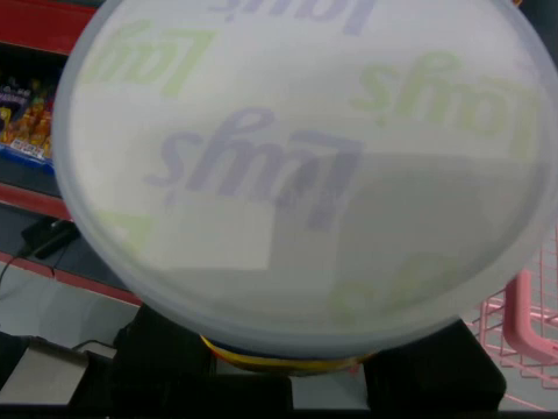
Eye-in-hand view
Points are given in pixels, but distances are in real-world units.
The vector from point [27, 297] to point [2, 137] has a length of 60.1 centimeters.
Point [1, 180] sits 69.8 centimeters from the camera.
Of point [65, 42] and point [8, 196], the more remote from the camera is point [8, 196].
Point [27, 297] is at a depth of 109.8 centimeters.
Of point [36, 256] and point [20, 151], nearest the camera position is point [20, 151].
The estimated distance from point [8, 196] to point [36, 256] is 43.1 centimeters.
